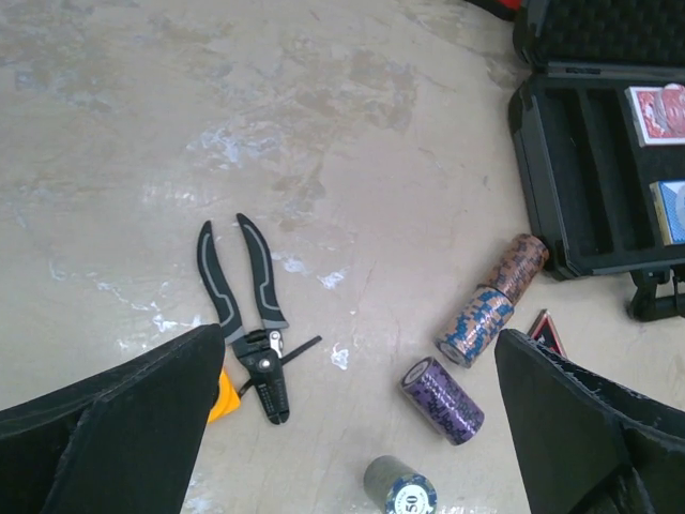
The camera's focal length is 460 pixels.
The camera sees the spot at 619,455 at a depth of 0.07 m.
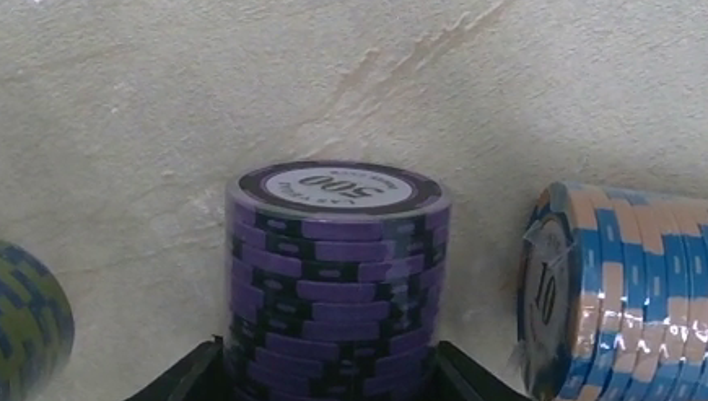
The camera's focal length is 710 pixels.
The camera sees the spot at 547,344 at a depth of 0.12 m.
